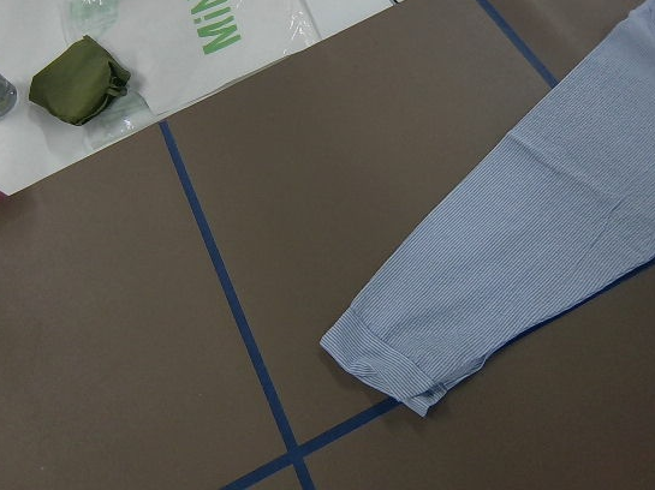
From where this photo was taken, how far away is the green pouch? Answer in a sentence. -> The camera is separated from the green pouch by 0.774 metres.
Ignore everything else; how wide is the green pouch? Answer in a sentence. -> A gripper closing on the green pouch needs an opening of about 0.115 metres.
